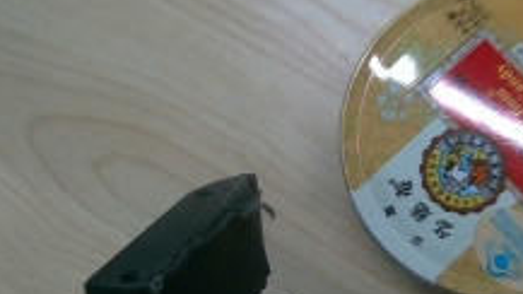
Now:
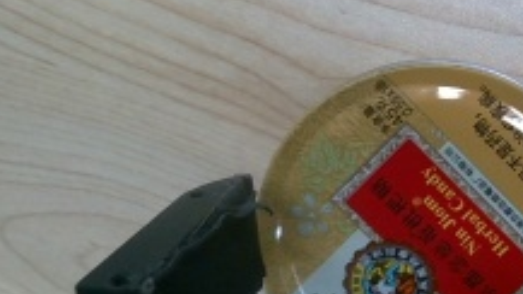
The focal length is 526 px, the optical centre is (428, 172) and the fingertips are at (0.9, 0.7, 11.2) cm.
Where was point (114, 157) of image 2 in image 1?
[159, 76]
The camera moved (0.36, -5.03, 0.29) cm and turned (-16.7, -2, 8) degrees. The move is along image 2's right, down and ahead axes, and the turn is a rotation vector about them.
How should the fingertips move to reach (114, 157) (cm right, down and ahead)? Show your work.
Same point in image 1: (159, 76)
Lens distortion: small
Without the rotation = (159, 76) rotated by (16.7, 2, -8) degrees = (136, -50)
Disparity in y = -50 − 157 = -207 px
Pixels from centre = -50 − 172 = -222 px
Depth = (focal length × move down − pixels from centre × move ahead) / disparity = (526 × (-5.03) − (-222) × 0.29) / (-207) = (-2645.78 − (-64.38)) / (-207) = -2581.4 / (-207) = 12.5 cm
Right of the camera = (x − centre x) × depth / focal length = (114 − 428) × 12.5 / 526 = -7.5 cm
Down from the camera = (y − centre y) × depth / focal length = (157 − 172) × 12.5 / 526 = -0.4 cm
From the fingertips = (right, down, depth) − fingertips = (-7.5, -0.4, 12.5) − (0.9, 0.7, 11.2) = (-8.4, -1.1, 1.3) cm
Is that point where the fingertips would close? no
